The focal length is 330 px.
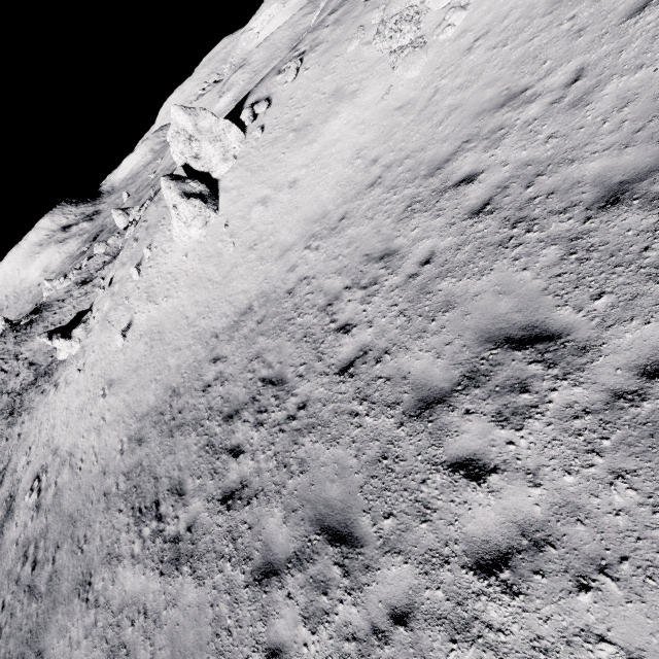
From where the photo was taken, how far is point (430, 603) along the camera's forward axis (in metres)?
4.00

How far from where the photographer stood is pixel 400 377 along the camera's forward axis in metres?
5.98

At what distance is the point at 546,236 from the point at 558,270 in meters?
0.73

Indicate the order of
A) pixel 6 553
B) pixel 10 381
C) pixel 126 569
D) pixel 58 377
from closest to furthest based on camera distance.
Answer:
1. pixel 126 569
2. pixel 6 553
3. pixel 58 377
4. pixel 10 381

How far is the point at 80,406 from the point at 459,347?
763 inches

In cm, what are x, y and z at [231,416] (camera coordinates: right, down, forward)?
(-273, 242, 915)

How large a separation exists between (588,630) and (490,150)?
7731mm

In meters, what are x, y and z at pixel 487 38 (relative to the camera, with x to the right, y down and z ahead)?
(4.12, -7.58, 8.59)

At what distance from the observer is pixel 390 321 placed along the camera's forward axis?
269 inches

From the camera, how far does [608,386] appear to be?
3.76 meters

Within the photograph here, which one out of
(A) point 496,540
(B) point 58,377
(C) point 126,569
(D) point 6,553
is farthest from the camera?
(B) point 58,377

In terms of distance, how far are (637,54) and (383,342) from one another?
639 cm

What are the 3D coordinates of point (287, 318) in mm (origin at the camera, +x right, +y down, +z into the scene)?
(-1231, -319, 9727)

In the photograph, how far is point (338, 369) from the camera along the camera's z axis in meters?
7.31

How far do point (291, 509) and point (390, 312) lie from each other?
14.1ft

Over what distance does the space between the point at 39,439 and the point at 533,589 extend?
25.7m

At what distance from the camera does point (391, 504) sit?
195 inches

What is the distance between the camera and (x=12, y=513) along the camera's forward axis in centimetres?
1598

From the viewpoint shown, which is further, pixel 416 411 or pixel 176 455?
pixel 176 455

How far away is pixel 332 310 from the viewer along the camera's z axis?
331 inches

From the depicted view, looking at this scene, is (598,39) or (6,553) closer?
(598,39)

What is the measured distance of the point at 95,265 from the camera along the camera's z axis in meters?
44.9

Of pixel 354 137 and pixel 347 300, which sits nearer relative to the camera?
pixel 347 300
